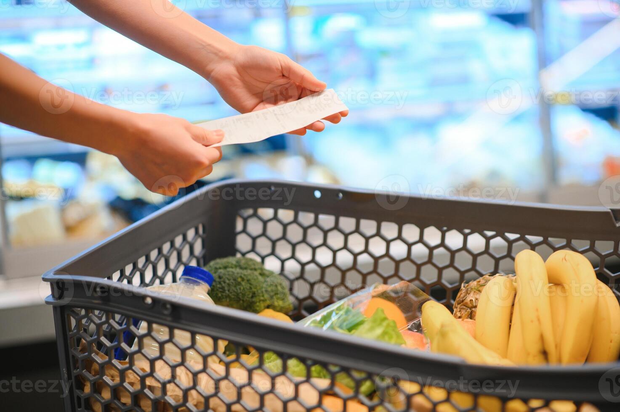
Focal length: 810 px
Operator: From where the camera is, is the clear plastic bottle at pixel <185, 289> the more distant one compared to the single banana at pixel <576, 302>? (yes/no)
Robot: Yes
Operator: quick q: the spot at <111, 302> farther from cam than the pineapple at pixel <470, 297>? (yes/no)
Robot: No
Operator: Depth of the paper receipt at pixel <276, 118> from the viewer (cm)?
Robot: Around 105.1 centimetres.
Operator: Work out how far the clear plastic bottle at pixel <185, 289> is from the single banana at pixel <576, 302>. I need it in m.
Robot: It's about 0.478 metres.
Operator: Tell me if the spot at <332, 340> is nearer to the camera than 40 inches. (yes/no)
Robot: Yes
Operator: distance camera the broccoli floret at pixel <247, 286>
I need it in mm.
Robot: Depth: 1111 millimetres.
